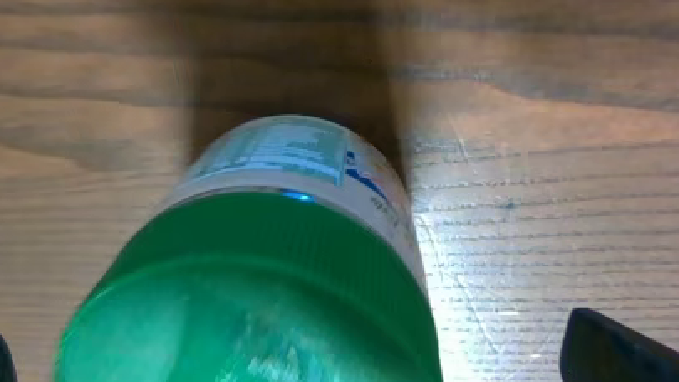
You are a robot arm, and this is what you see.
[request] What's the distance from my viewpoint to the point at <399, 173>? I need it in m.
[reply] About 0.158 m
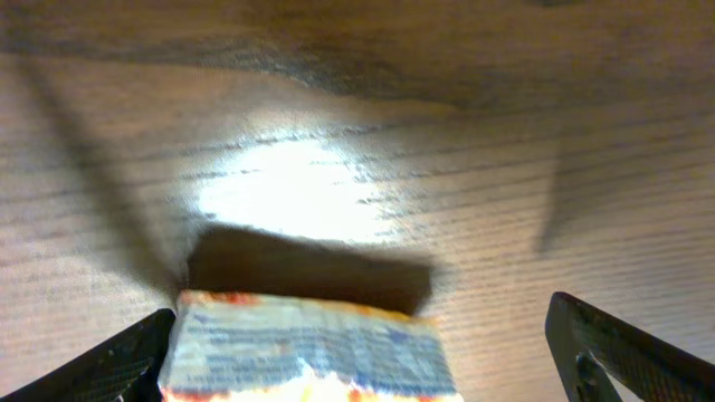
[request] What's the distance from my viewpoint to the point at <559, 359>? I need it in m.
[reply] About 0.087 m
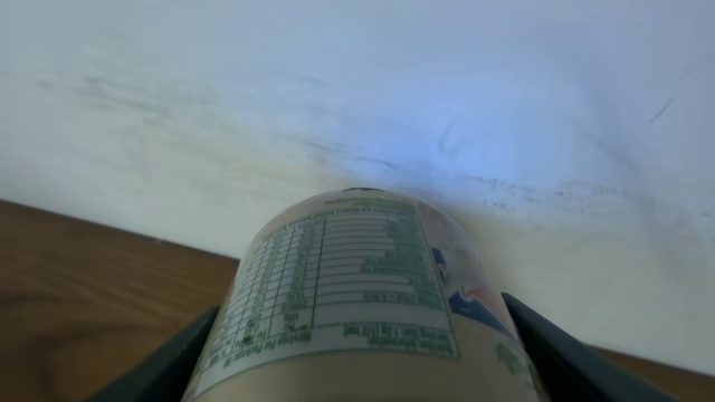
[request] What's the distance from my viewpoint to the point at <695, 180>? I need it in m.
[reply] About 0.172 m
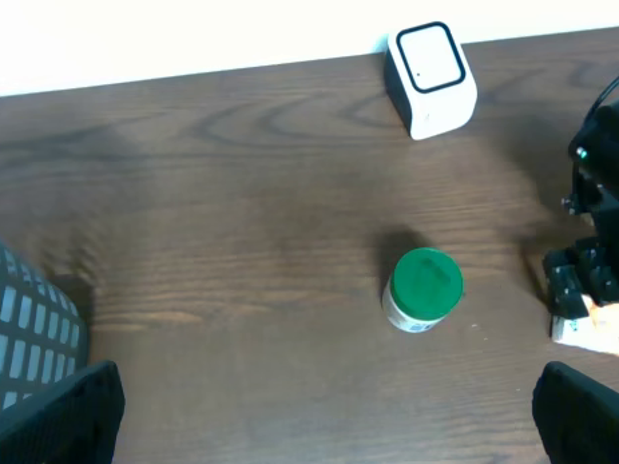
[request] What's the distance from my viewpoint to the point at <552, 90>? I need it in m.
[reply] About 0.594 m
